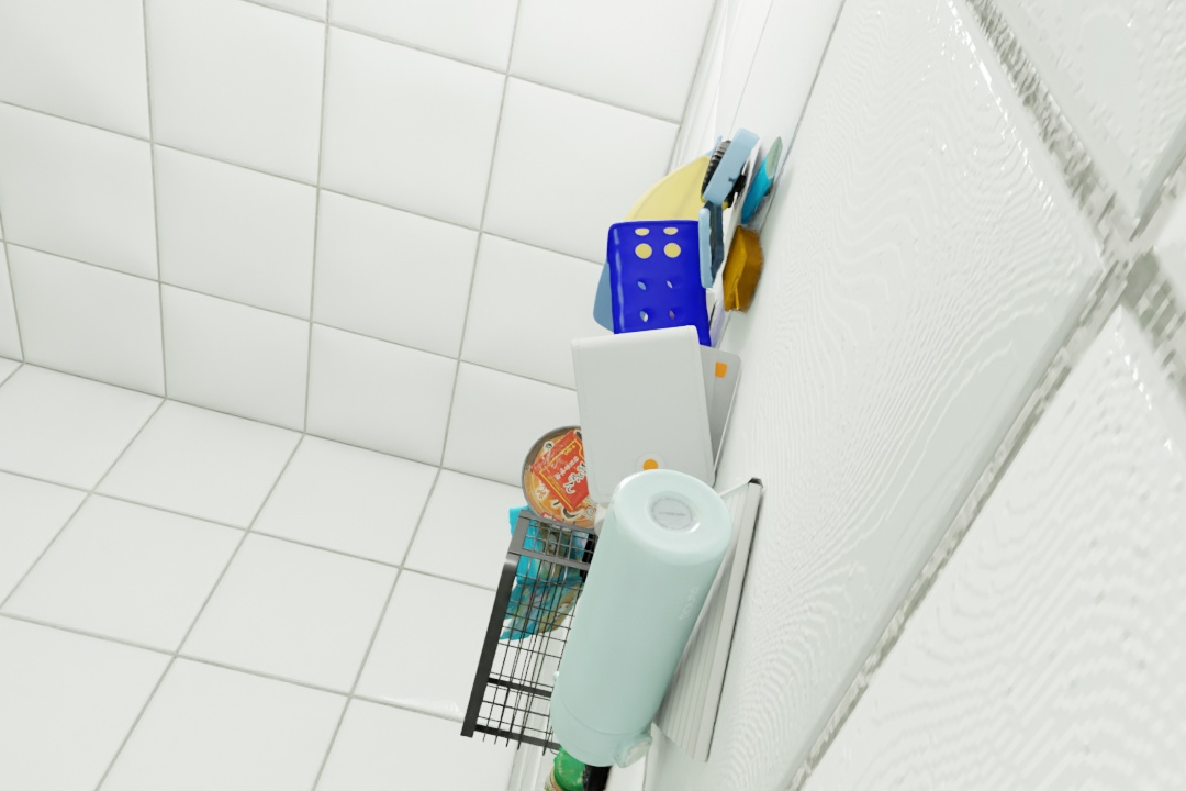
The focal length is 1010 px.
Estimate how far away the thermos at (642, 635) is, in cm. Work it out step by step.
Opposite edges: (686, 474), (588, 765)
True size across the view ≈ 17.5 cm
Apparent size = √((686 − 588)² + (765 − 474)²) = 307 px
Distance = focal length × true size ÷ apparent size = 1010 × 17.5 ÷ 307 = 57.6 cm
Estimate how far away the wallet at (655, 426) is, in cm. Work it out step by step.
Opposite edges: (603, 336), (603, 506)
True size across the view ≈ 11.7 cm
Apparent size = 506 − 336 = 170 px
Distance = focal length × true size ÷ apparent size = 1010 × 11.7 ÷ 170 = 69.5 cm
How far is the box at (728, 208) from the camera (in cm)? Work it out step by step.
Opposite edges: (745, 128), (703, 286)
True size across the view ≈ 13.8 cm
Apparent size = √((745 − 703)² + (286 − 128)²) = 163 px
Distance = focal length × true size ÷ apparent size = 1010 × 13.8 ÷ 163 = 85.5 cm
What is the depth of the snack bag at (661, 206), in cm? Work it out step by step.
Opposite edges: (714, 149), (593, 309)
True size across the view ≈ 22.7 cm
Apparent size = √((714 − 593)² + (309 − 149)²) = 201 px
Distance = focal length × true size ÷ apparent size = 1010 × 22.7 ÷ 201 = 114.1 cm
